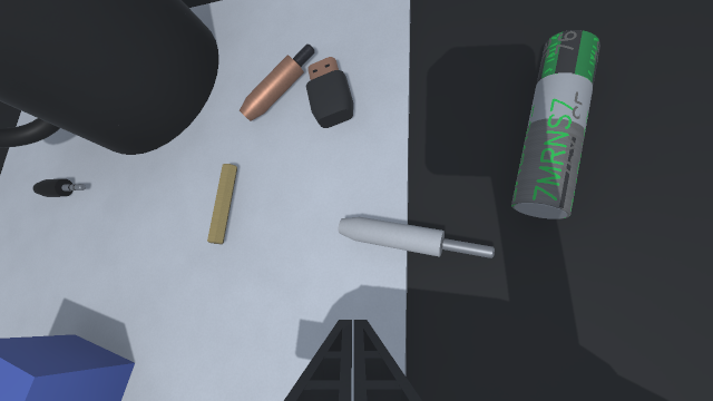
Distance between the mug near <105, 70> and the battery near <557, 126> please
Roughly is fine. Answer: My estimate is 174 millimetres.
Distance between the plug near <407, 237> and the surface at <304, 206> please
Roughly is fine. Answer: My estimate is 50 millimetres.
Distance between the surface at <3, 348> and the surface at <475, 169> please
Roughly is fine. Answer: My estimate is 196 millimetres.
Distance between the surface at <22, 169> and the surface at <87, 201> please
Roughly is fine. Answer: My estimate is 65 millimetres.
Distance between the surface at <557, 150> and the surface at <683, 2> please
Roughly is fine. Answer: My estimate is 84 millimetres.
Quick one: depth of the battery near <557, 126>? Roughly is fine. Answer: Roughly 124 millimetres.
